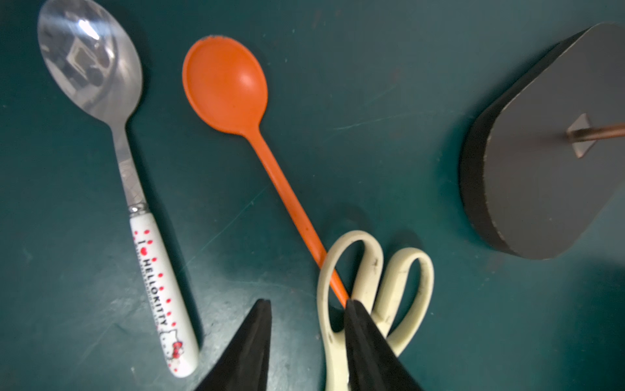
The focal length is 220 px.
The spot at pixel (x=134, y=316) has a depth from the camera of 11.5 cm.
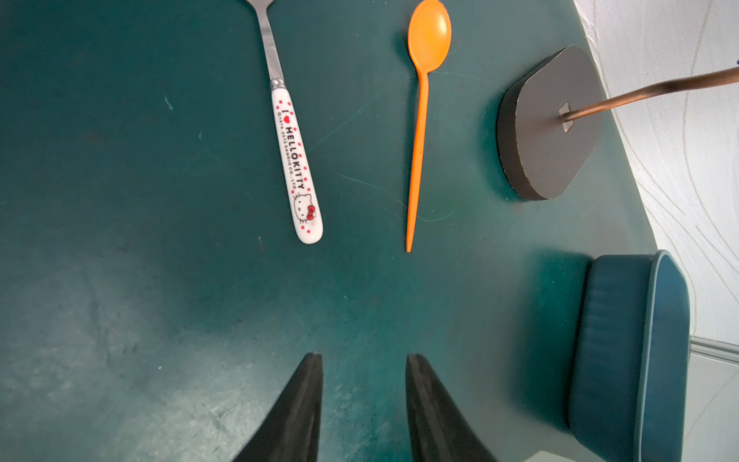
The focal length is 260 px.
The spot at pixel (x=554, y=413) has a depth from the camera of 28.6 cm.
